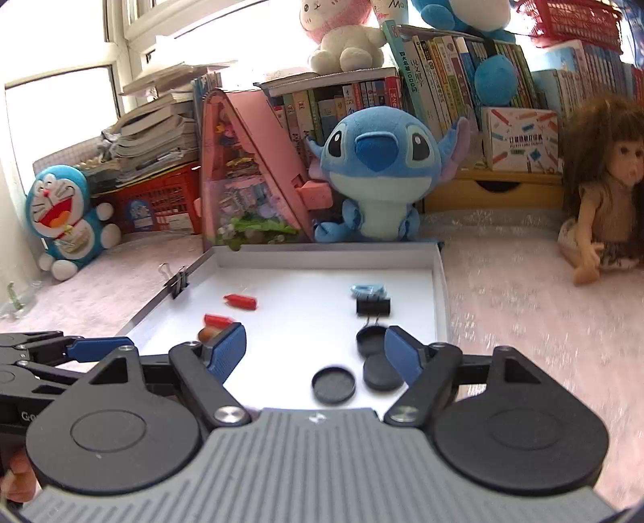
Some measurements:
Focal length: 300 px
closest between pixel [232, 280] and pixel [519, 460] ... pixel [519, 460]
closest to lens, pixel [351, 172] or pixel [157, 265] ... pixel [351, 172]
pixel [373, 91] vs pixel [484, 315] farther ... pixel [373, 91]
